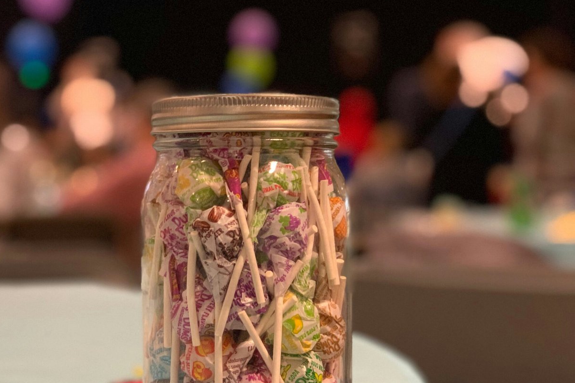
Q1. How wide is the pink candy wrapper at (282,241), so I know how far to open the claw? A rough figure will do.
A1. Roughly 1 in.

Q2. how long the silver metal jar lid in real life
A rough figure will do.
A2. Roughly 4 in.

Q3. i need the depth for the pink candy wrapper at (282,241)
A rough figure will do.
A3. Roughly 24 in.

